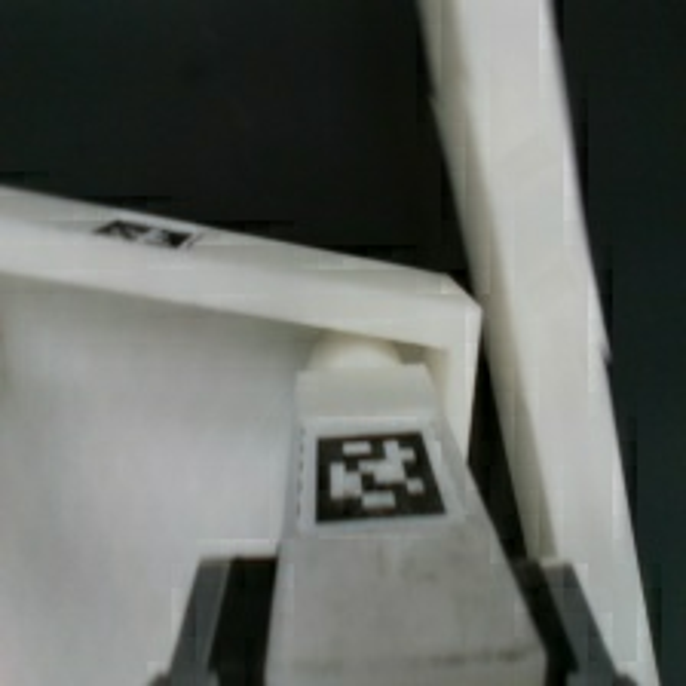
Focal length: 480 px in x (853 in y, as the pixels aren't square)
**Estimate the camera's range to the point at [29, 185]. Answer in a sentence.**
The range from the camera to the point at [29, 185] is 0.14 metres.

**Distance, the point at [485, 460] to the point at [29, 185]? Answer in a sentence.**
The segment joining the point at [485, 460] and the point at [29, 185] has a length of 0.14 metres.

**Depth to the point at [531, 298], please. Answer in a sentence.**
The range from the camera to the point at [531, 298] is 0.12 metres.

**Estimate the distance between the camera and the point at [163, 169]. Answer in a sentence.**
The range from the camera to the point at [163, 169] is 0.14 metres.

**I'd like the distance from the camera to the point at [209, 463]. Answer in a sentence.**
The point at [209, 463] lies at roughly 0.14 metres from the camera.

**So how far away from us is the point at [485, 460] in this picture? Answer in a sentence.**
Measured from the camera, the point at [485, 460] is 0.16 metres away.

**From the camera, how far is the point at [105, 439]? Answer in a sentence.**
The depth of the point at [105, 439] is 0.12 metres.

